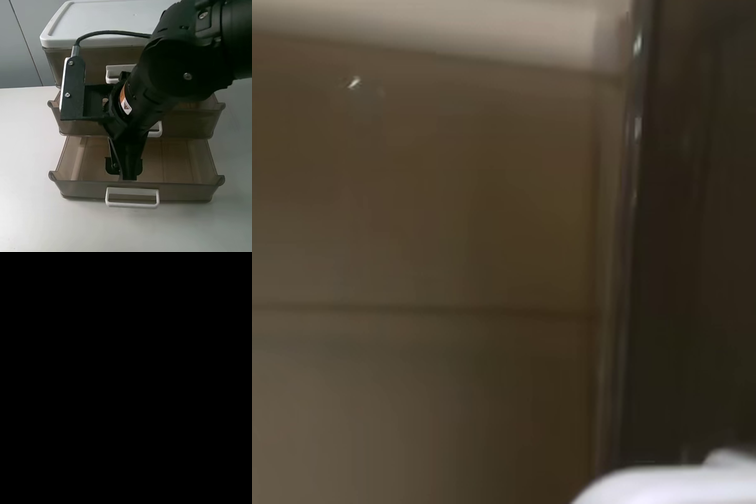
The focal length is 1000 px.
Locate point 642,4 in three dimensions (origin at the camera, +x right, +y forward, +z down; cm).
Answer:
(3.8, 28.5, -6.9)

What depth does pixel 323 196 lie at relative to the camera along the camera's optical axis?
255mm

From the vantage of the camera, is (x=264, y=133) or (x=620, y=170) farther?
(x=620, y=170)

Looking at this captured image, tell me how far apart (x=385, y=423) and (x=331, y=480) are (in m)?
0.02

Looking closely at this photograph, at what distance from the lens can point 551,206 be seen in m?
0.28

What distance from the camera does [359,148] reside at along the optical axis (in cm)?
25.9

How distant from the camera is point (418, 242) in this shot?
266mm

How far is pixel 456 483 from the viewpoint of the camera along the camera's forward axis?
272 mm

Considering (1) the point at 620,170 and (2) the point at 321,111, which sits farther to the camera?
(1) the point at 620,170

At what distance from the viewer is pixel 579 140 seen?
0.29m

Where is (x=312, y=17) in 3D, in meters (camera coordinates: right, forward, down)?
(-0.048, 0.253, -0.059)

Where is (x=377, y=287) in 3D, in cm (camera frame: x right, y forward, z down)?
(-3.3, 26.2, 0.9)

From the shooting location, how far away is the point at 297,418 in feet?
0.83

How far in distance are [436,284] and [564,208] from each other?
0.04 meters

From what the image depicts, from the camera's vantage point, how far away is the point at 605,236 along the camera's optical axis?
290 mm

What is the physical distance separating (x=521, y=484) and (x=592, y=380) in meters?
0.04

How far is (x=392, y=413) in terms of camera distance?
264 millimetres

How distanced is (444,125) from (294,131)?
0.04m

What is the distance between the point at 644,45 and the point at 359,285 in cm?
10.8

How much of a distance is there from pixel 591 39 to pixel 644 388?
10.0cm
